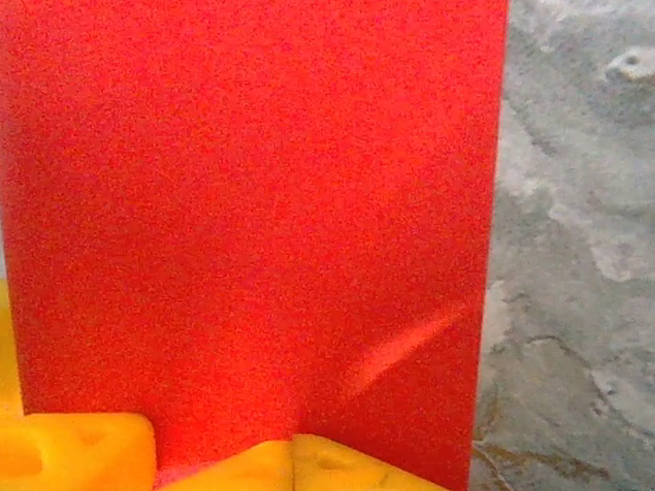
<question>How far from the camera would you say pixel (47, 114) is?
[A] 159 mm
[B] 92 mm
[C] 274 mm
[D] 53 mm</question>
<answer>[B]</answer>
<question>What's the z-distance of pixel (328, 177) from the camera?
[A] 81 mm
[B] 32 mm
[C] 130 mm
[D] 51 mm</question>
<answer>[A]</answer>
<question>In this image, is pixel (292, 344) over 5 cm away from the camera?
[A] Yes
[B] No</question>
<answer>[A]</answer>
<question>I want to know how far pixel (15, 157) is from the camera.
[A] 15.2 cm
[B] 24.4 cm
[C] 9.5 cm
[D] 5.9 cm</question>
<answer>[C]</answer>
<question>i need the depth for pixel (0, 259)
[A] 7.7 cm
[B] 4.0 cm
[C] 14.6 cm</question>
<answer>[C]</answer>
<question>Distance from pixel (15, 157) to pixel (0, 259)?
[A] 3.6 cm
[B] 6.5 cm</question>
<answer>[B]</answer>
